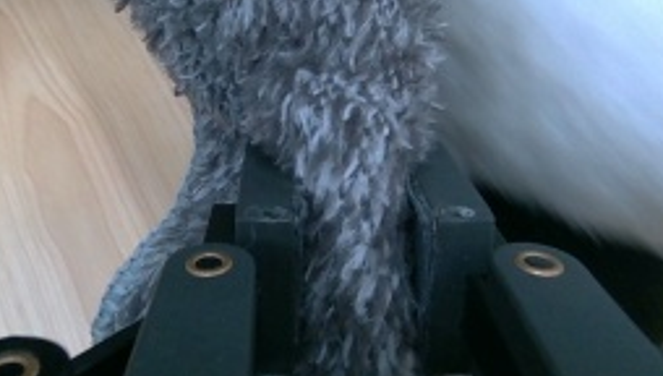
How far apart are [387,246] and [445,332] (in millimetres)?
14

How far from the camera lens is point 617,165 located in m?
0.123

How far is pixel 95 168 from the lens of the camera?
0.218 metres

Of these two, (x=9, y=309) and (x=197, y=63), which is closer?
(x=197, y=63)

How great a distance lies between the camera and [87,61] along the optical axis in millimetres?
237

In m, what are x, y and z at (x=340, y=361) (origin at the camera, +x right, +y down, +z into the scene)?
(0.001, 0.023, 0.079)

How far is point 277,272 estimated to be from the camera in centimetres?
7.5

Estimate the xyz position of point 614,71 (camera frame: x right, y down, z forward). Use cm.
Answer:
(5.7, -2.3, 11.6)

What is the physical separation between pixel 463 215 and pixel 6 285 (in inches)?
7.52

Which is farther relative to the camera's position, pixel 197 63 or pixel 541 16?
pixel 541 16

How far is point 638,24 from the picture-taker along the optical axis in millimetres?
112

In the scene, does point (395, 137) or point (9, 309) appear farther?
point (9, 309)

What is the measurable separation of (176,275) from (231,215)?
2.1cm

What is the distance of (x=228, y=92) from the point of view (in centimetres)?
8.9

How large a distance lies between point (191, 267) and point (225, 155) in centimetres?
3.1

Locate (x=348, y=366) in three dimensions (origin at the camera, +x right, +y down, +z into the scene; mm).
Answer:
(2, 24, 78)

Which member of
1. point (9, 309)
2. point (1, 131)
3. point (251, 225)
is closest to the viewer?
point (251, 225)

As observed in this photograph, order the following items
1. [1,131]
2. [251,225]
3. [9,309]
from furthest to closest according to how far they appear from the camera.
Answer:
1. [1,131]
2. [9,309]
3. [251,225]

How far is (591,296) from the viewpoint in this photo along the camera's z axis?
0.222 feet

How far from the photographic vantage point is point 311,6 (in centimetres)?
8.0

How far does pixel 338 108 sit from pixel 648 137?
73 mm

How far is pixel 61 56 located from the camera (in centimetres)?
24.0
